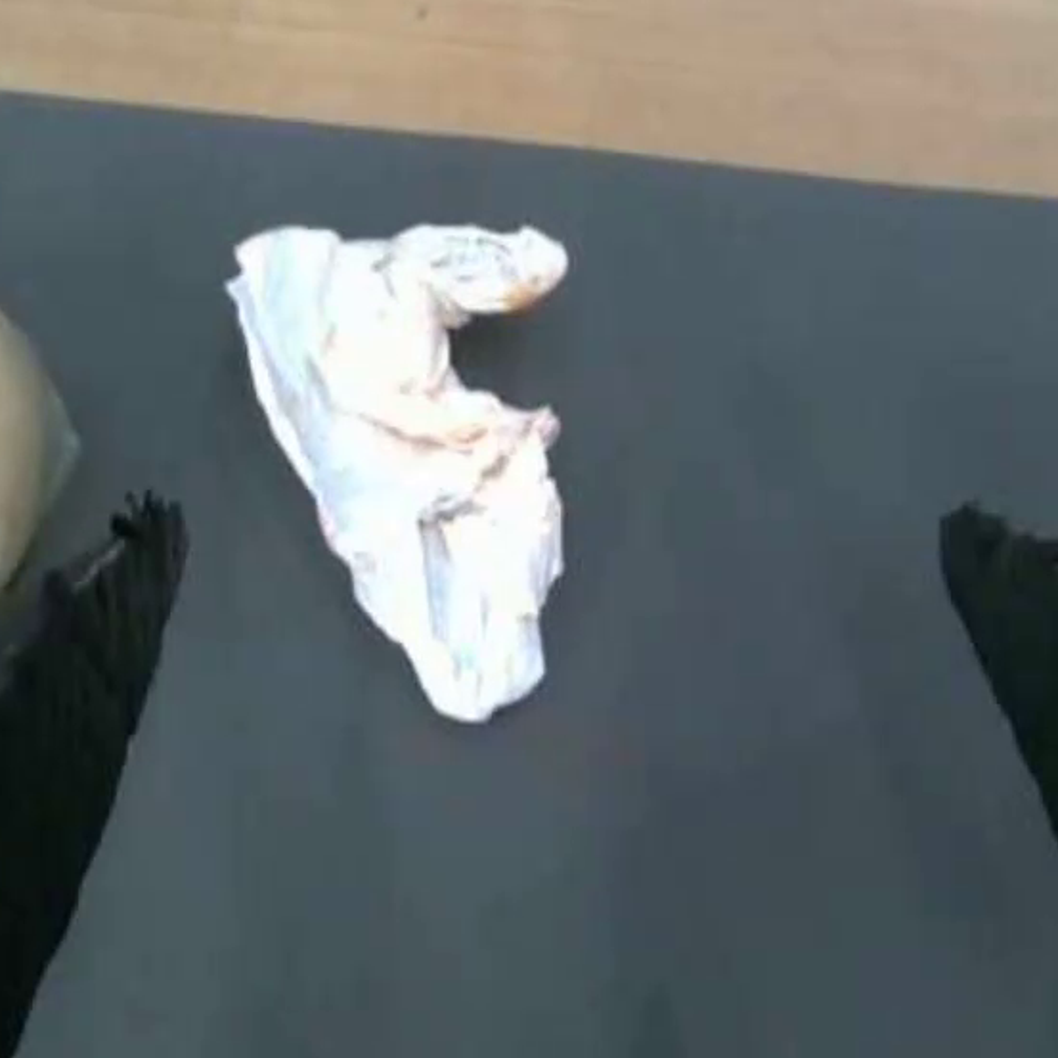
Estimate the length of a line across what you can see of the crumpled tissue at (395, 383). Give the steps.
Actual size ≈ 8.0 cm
Endpoints: (392, 640), (397, 233)
Size in pixels = √((397 − 392)² + (640 − 233)²) = 407 px
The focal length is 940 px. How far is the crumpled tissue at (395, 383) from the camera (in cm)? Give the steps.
Depth = focal length × actual size / size in pixels = 940 × 8.0 / 407 = 18.5 cm
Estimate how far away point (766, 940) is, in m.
0.168
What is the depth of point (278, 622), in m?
0.182
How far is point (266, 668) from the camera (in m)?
0.177
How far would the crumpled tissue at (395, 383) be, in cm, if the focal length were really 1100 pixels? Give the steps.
Depth = focal length × actual size / size in pixels = 1100 × 8.0 / 407 = 21.6 cm
